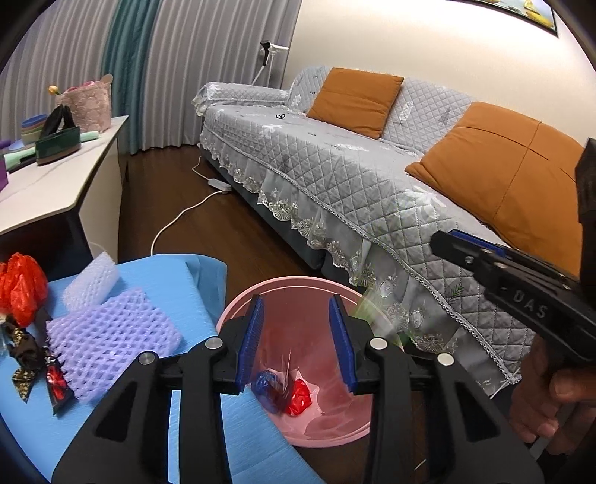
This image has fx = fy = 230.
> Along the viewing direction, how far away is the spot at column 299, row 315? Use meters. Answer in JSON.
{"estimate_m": 0.376}
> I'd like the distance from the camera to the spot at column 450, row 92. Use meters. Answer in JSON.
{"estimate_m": 0.741}
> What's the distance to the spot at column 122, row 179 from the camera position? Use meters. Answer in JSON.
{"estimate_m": 0.693}
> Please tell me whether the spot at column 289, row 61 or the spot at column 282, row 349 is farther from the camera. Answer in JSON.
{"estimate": "spot at column 289, row 61"}
